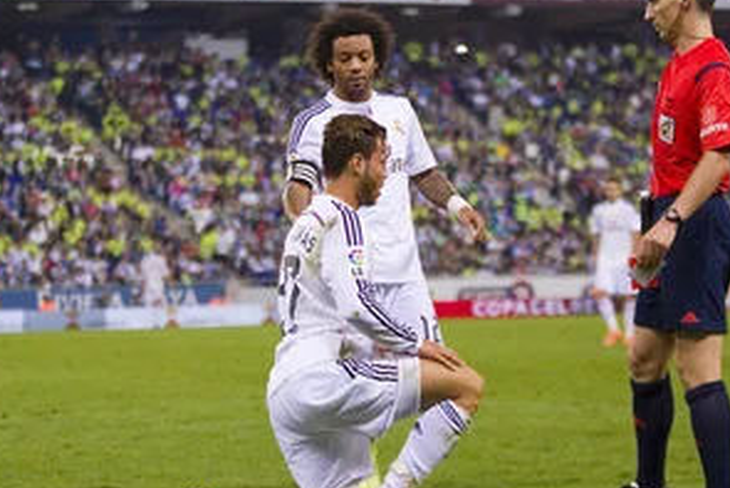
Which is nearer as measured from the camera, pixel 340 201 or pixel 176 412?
pixel 340 201

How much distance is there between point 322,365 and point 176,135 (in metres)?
41.3

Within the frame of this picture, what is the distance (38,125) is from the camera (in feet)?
156

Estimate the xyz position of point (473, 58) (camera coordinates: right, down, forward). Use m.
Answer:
(3.44, -5.87, 56.34)

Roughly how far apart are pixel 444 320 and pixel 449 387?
32765mm

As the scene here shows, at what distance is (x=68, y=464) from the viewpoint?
11.9m

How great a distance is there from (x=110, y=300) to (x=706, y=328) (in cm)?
3362

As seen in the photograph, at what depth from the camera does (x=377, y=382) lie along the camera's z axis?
7.69 meters

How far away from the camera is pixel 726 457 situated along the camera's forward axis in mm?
8596

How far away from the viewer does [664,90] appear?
902 centimetres

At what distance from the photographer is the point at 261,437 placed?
13.9m

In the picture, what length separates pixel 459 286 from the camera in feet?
143

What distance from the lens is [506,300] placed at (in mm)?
43432

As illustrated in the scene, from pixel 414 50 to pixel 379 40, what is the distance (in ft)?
151

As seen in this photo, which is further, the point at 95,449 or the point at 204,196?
the point at 204,196

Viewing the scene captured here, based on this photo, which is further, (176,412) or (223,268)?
(223,268)

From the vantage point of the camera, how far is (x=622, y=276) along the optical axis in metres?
27.3

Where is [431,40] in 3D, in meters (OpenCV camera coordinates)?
(2.17, -6.59, 57.83)

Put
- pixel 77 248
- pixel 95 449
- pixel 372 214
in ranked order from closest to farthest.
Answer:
pixel 372 214 < pixel 95 449 < pixel 77 248

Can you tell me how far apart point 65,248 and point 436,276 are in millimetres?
9127

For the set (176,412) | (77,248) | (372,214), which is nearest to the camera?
(372,214)

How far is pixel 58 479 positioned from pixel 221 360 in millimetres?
13985

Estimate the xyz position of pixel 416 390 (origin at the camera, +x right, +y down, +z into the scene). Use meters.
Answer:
(0.23, 0.64, 7.85)
